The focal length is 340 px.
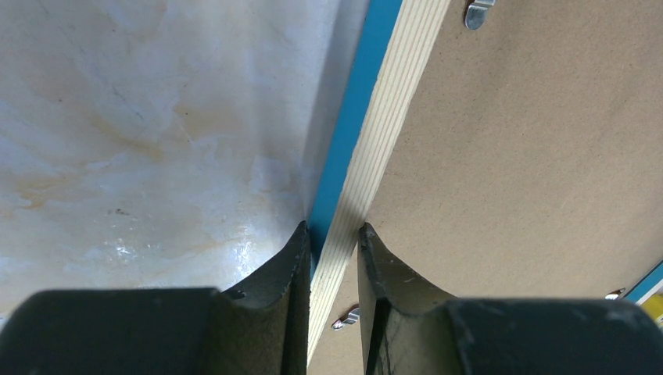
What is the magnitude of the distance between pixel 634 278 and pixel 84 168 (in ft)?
1.42

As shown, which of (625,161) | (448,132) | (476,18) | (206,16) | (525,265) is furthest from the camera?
(525,265)

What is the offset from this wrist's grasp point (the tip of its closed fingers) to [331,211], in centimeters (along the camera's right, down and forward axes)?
(-0.2, -1.0, -1.5)

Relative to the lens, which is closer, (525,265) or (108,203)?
(108,203)

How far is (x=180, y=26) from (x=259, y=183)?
0.196 feet

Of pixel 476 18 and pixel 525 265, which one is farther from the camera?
pixel 525 265

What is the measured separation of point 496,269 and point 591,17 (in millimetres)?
150

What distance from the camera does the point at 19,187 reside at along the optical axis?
0.11m

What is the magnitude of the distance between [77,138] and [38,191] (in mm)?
24

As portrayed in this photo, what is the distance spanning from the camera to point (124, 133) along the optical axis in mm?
107

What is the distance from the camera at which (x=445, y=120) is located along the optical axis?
0.449 feet

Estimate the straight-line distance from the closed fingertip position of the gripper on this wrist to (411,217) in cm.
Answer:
3.9

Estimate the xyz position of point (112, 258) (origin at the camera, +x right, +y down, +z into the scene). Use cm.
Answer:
(-8.9, 2.8, 13.2)

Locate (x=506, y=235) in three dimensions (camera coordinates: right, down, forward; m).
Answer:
(0.101, 0.029, 0.200)

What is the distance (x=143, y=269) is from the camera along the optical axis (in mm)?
140

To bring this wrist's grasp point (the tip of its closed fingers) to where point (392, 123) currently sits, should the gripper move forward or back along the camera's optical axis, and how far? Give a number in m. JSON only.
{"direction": "back", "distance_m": 0.029}

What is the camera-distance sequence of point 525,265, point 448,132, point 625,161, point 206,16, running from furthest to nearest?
1. point 525,265
2. point 625,161
3. point 448,132
4. point 206,16

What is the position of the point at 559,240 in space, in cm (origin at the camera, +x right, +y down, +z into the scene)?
(14.9, 3.5, 22.5)

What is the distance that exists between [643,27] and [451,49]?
95mm

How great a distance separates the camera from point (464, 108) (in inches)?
5.40

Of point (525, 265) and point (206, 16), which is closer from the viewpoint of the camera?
point (206, 16)

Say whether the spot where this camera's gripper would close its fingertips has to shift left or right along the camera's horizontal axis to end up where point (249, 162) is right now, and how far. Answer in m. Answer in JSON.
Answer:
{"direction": "left", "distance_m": 0.033}

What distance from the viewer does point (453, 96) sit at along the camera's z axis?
0.432 feet

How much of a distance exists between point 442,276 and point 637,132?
135mm

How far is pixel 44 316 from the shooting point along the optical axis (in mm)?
33

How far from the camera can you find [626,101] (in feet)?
0.55

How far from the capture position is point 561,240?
22.6 centimetres
